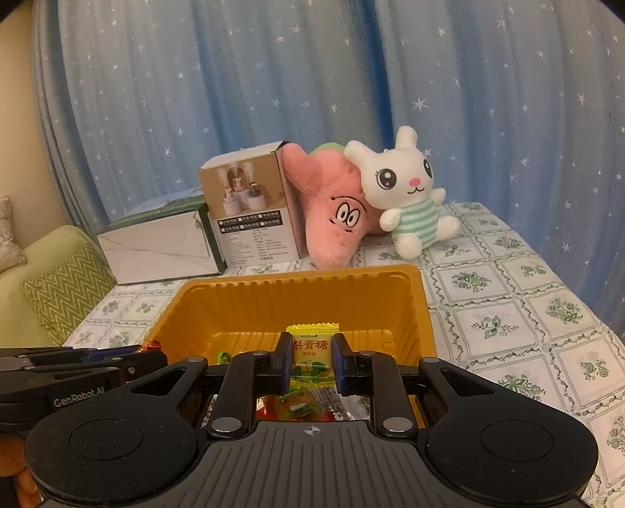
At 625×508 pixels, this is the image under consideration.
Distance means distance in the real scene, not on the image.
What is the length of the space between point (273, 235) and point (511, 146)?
56.5 centimetres

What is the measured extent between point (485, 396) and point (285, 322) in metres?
0.277

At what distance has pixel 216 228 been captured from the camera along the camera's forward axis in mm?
472

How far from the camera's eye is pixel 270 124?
0.666m

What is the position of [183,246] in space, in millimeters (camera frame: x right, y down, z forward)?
(-221, -41, 471)

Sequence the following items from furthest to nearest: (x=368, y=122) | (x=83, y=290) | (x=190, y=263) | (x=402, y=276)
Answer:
(x=83, y=290)
(x=368, y=122)
(x=190, y=263)
(x=402, y=276)

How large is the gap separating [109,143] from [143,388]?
49.05 inches

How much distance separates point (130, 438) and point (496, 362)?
0.293 meters

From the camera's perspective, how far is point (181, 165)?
0.796 m

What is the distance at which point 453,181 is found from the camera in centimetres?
55.2

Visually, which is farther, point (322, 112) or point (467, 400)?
point (322, 112)

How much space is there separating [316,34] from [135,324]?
634 millimetres

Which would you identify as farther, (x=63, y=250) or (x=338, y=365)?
(x=63, y=250)

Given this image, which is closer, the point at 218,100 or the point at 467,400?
the point at 467,400

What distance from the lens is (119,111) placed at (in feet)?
2.556

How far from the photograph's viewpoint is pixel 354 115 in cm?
52.7

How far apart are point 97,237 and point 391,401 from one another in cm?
62.8

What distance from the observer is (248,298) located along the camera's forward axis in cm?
32.4

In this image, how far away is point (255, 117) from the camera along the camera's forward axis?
65.8 centimetres

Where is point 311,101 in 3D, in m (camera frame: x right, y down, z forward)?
(-0.001, -0.394, 0.599)

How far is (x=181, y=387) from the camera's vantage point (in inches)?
2.77

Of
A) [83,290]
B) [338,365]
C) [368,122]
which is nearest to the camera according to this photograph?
[338,365]

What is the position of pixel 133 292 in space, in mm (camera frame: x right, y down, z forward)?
(-352, 43, 500)
